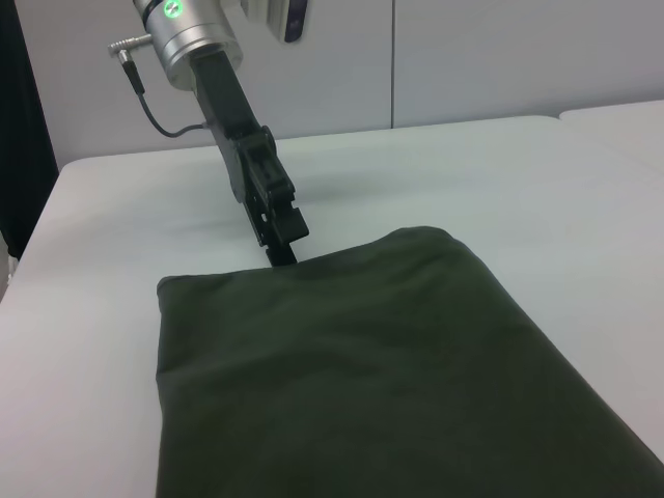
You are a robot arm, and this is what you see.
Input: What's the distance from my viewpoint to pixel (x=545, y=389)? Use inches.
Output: I'd estimate 13.6 in.
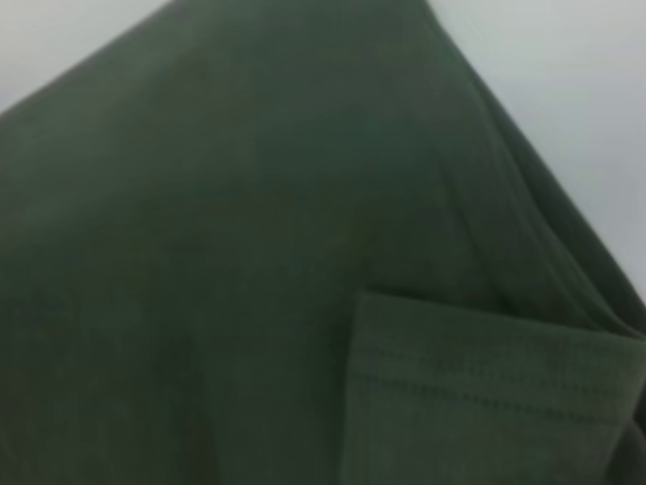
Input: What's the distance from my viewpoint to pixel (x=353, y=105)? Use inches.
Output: I'd estimate 9.8 in.
